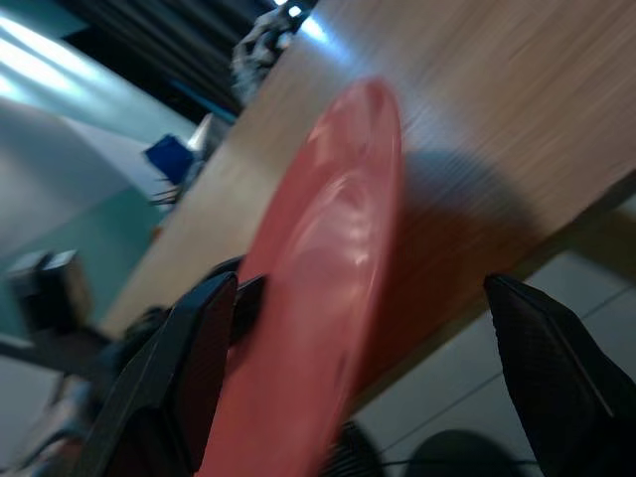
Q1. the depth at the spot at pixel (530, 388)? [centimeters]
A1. 8.5 cm or so.

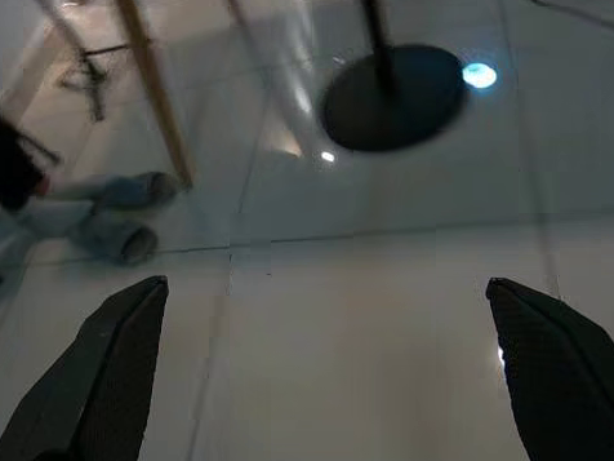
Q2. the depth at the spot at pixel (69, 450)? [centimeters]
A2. 6.5 cm or so.

